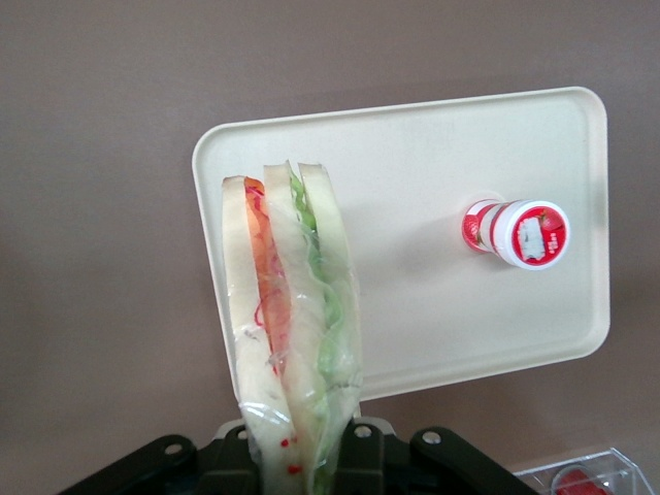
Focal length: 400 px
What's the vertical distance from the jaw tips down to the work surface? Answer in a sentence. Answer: The tool tip's height over the work surface is 203mm.
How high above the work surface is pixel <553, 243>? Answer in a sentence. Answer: Pixel <553, 243> is 83mm above the work surface.
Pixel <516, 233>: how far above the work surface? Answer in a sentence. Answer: Pixel <516, 233> is 84mm above the work surface.
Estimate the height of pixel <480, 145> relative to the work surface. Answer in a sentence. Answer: Measured up from the work surface, pixel <480, 145> is at 0mm.
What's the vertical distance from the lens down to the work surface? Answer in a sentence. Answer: The lens's height over the work surface is 357mm.
